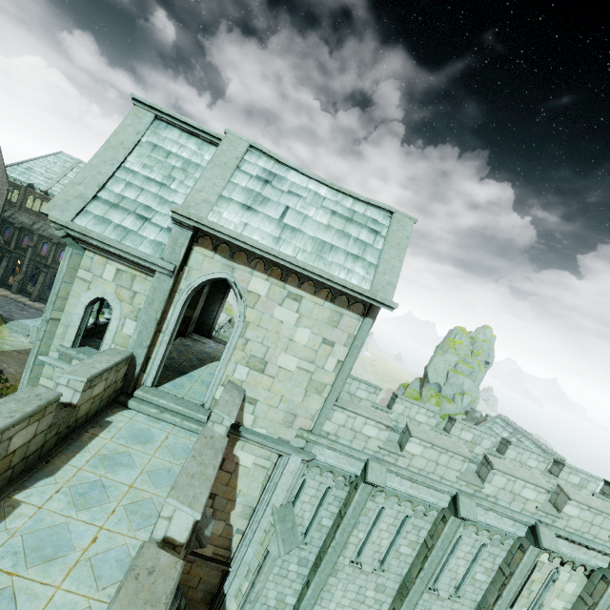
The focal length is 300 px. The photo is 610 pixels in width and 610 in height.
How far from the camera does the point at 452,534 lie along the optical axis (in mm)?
10508

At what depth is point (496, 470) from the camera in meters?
10.6

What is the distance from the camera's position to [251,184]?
916 centimetres

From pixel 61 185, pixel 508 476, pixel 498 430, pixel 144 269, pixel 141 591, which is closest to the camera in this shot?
pixel 141 591

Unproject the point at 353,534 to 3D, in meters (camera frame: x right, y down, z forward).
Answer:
(1.73, 8.23, 10.95)

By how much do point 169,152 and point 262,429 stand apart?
9613 millimetres

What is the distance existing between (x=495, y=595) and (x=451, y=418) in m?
6.16

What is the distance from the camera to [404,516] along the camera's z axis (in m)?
10.9

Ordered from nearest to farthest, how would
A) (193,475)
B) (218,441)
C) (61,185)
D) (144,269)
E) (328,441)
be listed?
1. (193,475)
2. (218,441)
3. (144,269)
4. (328,441)
5. (61,185)

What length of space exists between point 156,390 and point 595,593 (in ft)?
57.7

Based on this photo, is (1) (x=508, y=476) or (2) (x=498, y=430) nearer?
(1) (x=508, y=476)

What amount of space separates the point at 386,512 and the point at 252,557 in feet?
15.9

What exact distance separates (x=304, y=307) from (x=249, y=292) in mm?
1773

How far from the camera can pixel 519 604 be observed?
11.7 m

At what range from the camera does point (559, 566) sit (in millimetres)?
11578

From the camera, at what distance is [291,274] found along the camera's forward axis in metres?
9.33

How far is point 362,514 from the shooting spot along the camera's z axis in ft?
35.6

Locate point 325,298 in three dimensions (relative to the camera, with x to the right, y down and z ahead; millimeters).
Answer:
(640, -194, 9531)

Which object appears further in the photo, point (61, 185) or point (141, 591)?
point (61, 185)

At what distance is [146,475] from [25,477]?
2177mm

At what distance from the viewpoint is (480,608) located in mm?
11438

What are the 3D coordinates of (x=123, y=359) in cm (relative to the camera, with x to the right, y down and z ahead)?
(-499, 151, 838)

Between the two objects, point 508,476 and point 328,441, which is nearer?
point 328,441
